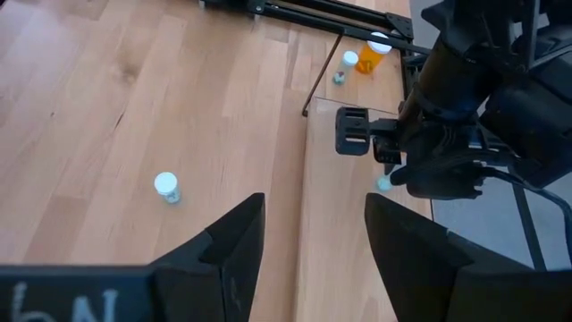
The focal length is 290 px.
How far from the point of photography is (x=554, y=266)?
58.24 inches

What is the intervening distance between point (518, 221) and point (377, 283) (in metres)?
1.652

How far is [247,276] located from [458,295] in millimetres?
53

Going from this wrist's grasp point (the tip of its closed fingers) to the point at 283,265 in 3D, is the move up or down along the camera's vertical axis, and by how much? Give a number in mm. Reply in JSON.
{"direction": "down", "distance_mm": 130}

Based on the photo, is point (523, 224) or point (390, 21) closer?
point (390, 21)

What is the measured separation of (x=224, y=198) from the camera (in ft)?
1.368

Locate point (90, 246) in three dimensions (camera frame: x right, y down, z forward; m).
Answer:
(-0.244, 0.112, 0.357)

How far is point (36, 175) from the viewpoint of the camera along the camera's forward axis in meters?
0.375

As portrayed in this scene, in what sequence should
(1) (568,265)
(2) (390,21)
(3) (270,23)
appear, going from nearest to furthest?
(3) (270,23), (2) (390,21), (1) (568,265)

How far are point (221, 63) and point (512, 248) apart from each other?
172.8cm

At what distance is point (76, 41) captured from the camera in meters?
0.467

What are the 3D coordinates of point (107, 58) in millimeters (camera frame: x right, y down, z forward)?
(-291, -161, 466)

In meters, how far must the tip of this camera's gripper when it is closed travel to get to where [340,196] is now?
0.308

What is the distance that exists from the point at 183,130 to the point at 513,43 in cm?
40.3

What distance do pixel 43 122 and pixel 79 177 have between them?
10.3 centimetres

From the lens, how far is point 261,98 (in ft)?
1.636

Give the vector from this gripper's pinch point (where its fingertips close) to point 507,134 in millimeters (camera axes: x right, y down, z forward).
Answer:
(149, -35, 95)

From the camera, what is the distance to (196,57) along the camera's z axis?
1.654ft

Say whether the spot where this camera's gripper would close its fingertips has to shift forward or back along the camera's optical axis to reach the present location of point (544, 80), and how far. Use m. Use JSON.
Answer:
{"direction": "forward", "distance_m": 0.070}

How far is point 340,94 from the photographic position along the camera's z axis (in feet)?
1.778

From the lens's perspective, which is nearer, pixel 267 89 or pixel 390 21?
pixel 267 89

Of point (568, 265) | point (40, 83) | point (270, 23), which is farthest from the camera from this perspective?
point (568, 265)

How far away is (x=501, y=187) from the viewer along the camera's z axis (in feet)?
5.278

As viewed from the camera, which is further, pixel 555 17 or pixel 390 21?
pixel 390 21

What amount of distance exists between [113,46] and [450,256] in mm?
566

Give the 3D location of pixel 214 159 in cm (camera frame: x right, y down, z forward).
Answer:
(-10.8, 0.3, 43.7)

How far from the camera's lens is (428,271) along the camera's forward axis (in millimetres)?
67
